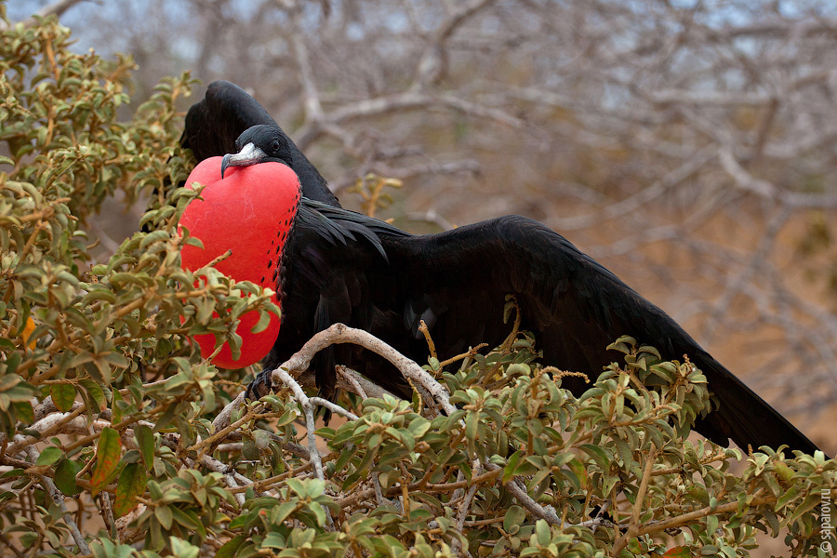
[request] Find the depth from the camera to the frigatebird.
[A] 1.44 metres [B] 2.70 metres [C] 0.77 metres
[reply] [A] 1.44 metres
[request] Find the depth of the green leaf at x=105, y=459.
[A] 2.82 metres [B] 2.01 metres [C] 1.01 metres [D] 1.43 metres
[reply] [C] 1.01 metres
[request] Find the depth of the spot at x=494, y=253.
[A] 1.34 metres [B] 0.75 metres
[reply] [A] 1.34 metres
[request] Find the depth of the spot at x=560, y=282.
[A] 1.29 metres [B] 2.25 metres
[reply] [A] 1.29 metres
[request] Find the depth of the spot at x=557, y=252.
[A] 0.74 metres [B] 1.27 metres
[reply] [B] 1.27 metres
